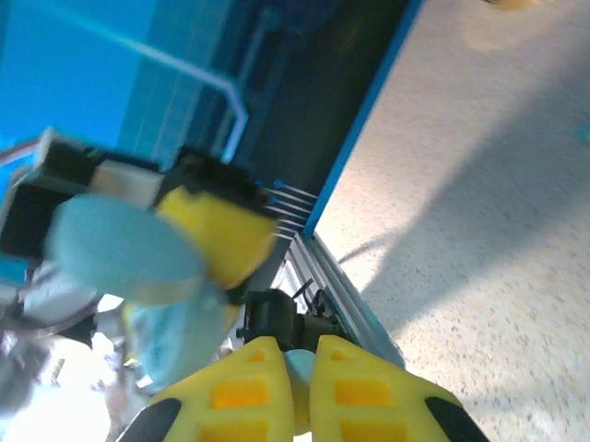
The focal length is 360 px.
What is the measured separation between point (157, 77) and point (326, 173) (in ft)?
1.24

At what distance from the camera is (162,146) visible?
2.234 feet

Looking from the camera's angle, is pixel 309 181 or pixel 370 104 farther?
pixel 309 181

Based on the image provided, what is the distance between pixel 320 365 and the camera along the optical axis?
0.07 meters

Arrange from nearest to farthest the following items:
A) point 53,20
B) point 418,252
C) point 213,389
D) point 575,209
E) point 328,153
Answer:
point 213,389 < point 575,209 < point 418,252 < point 53,20 < point 328,153

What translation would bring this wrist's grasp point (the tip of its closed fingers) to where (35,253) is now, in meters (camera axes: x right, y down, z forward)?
(-0.132, -0.020, 0.085)

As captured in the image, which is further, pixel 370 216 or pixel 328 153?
pixel 328 153

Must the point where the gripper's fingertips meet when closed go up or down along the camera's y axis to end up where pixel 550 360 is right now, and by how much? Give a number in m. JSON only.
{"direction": "down", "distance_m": 0.070}

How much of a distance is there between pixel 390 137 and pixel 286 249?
0.36m

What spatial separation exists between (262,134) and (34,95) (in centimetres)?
39.2

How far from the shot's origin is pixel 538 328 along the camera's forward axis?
0.29 metres

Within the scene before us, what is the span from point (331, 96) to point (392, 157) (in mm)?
230

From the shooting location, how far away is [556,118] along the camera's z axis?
33.3 cm

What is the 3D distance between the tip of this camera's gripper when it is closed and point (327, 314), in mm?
497

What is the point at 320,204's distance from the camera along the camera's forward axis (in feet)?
2.56

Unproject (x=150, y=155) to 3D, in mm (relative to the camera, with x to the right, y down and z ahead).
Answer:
(-276, -132, 682)

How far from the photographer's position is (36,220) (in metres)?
0.17

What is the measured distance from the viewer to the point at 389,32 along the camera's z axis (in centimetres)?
69.8

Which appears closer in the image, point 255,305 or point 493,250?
point 493,250

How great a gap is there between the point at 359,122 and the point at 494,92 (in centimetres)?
33.6

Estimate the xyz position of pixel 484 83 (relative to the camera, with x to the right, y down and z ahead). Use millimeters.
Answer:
(226, -170, 431)

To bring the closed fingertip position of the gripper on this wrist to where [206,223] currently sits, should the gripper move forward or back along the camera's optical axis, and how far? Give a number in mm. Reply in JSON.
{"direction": "forward", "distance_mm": 62}

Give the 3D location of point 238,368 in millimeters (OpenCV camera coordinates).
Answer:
(-12, 30, 74)

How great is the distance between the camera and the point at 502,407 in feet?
0.97

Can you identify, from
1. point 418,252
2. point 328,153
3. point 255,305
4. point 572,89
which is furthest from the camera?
point 328,153

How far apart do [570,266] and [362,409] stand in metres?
0.30

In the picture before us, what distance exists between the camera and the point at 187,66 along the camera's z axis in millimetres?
638
